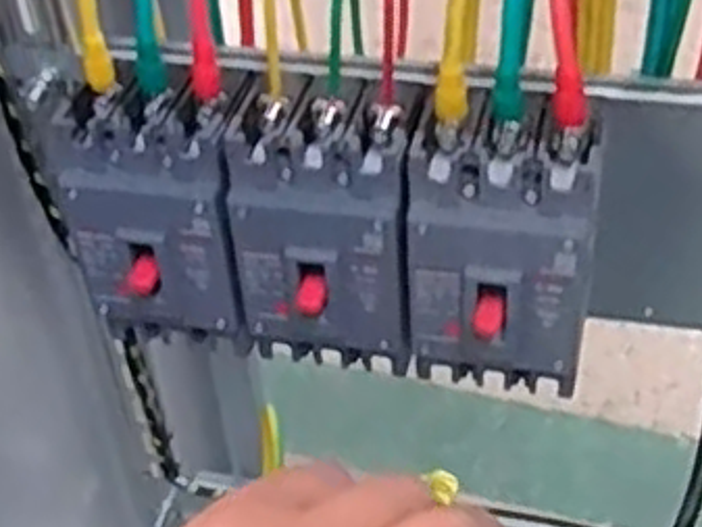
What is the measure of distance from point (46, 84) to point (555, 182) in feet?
0.818

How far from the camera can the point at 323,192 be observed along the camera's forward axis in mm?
507

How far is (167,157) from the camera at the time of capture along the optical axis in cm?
51.9

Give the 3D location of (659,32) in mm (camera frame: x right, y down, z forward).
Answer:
(127, -95, 504)

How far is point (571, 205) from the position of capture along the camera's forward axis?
19.17 inches

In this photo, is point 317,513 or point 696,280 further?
point 696,280

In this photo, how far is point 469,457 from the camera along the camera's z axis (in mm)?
1312

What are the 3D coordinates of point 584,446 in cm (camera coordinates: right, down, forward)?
(26.3, 20.8, 134.8)

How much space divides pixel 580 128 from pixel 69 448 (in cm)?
38.7

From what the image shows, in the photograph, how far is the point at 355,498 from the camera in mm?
358

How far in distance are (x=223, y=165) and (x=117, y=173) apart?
0.051 m

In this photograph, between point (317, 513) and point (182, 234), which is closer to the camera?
point (317, 513)

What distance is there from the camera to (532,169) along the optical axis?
1.609 feet

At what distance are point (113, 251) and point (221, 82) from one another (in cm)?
9.1

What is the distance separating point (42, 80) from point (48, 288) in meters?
0.144

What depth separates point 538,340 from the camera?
0.521 metres

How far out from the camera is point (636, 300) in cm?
57.8

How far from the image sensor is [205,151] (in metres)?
0.515

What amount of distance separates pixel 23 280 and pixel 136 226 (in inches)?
6.34

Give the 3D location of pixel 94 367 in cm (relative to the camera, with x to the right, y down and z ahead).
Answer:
(-15.4, 6.2, 71.2)
